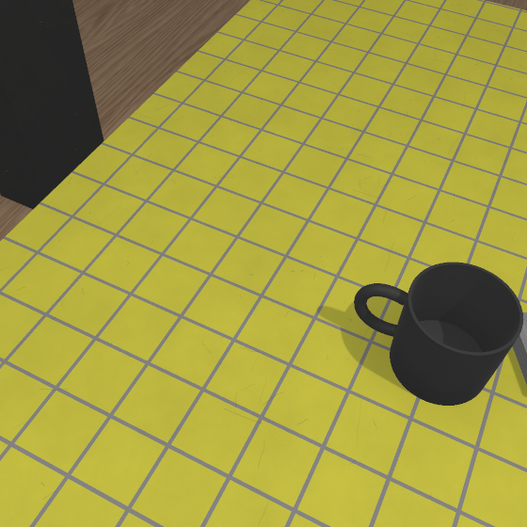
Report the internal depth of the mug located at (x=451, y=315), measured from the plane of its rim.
approx. 7.3 centimeters
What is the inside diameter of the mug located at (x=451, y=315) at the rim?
approx. 7.6 centimeters
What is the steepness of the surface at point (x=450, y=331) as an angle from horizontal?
approx. 0 degrees
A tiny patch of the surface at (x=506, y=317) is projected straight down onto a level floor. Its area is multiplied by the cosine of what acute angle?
approx. 90 degrees
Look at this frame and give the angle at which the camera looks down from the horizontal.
approx. 51 degrees
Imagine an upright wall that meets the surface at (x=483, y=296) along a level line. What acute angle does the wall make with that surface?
approx. 0 degrees
